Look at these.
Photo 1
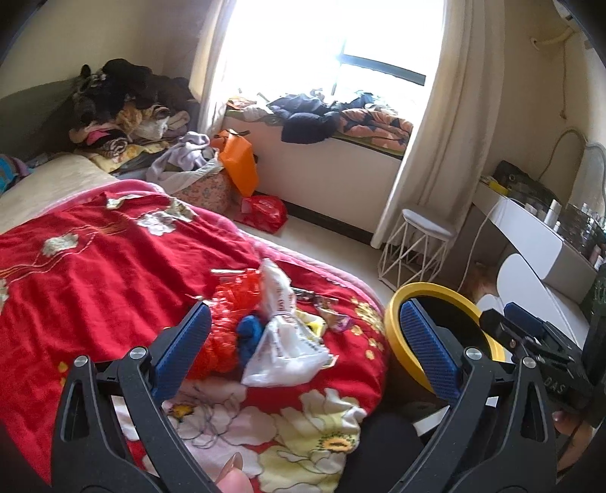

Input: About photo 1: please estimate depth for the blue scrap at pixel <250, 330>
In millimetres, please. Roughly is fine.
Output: 227 mm
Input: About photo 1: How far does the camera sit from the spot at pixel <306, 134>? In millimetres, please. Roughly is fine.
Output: 1433 mm
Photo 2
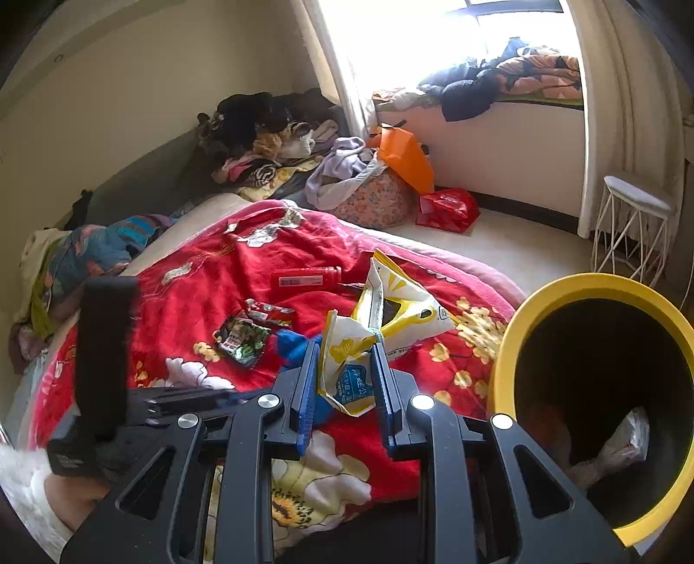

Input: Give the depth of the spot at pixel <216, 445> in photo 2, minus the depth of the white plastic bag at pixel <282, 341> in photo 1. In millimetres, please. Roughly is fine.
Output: -157 mm
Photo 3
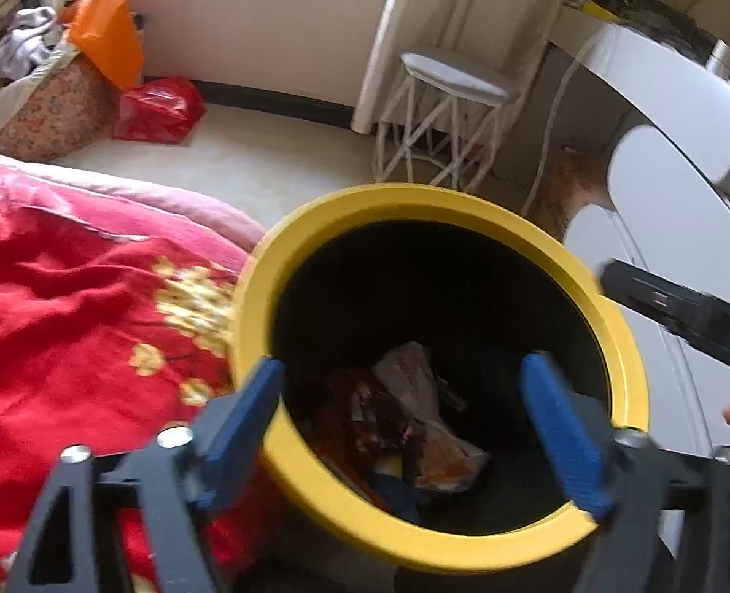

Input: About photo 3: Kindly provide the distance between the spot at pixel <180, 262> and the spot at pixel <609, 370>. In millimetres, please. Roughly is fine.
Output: 309 mm
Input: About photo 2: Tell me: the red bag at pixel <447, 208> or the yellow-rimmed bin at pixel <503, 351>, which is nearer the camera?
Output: The yellow-rimmed bin
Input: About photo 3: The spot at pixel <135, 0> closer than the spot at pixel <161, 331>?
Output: No
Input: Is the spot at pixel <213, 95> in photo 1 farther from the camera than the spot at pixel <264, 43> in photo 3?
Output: Yes
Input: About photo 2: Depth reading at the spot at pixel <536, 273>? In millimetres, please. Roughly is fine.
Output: 914 mm
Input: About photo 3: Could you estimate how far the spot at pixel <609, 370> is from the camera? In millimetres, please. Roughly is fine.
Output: 233 mm
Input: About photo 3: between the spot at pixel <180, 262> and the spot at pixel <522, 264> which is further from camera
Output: The spot at pixel <522, 264>
